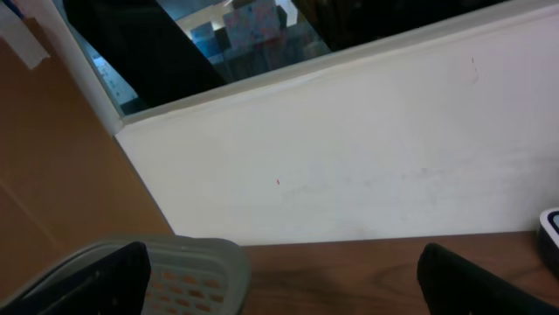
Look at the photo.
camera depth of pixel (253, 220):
25.8 inches
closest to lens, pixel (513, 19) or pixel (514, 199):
pixel (513, 19)
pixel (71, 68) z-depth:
22.3 inches
